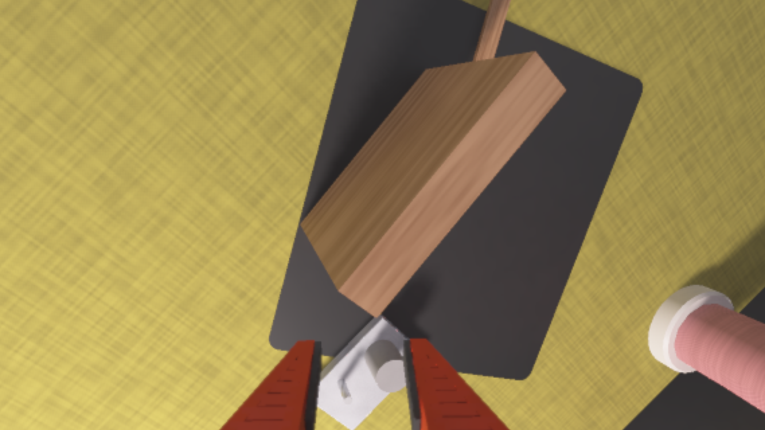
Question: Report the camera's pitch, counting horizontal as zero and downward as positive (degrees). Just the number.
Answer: 68

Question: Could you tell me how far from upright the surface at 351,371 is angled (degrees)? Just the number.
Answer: 90

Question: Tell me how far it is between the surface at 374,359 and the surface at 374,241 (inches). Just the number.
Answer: 6

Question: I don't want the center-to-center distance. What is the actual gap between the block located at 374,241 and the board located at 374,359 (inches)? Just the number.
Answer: 3

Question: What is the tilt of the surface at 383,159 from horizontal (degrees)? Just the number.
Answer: 90

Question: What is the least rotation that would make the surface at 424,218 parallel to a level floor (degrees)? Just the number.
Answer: 0

